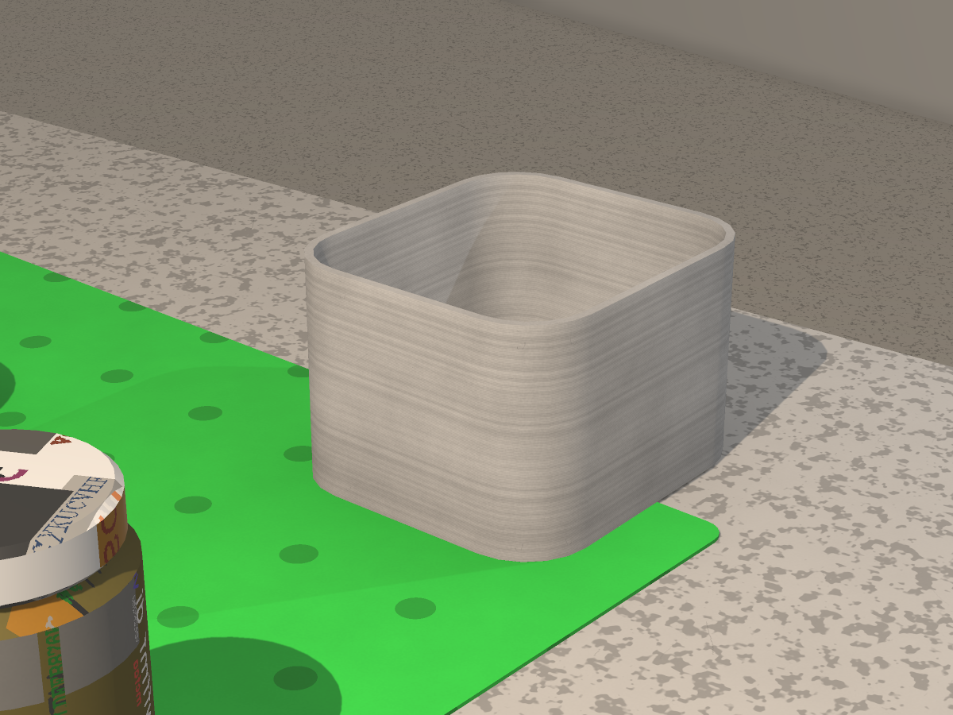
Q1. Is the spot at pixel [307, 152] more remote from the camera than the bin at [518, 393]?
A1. yes

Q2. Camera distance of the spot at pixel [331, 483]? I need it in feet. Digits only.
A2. 2.2

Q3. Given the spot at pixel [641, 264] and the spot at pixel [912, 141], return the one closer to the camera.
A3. spot at pixel [641, 264]

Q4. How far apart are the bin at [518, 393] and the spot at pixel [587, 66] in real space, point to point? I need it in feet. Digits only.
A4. 11.0

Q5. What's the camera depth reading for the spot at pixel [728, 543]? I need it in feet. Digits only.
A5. 2.1

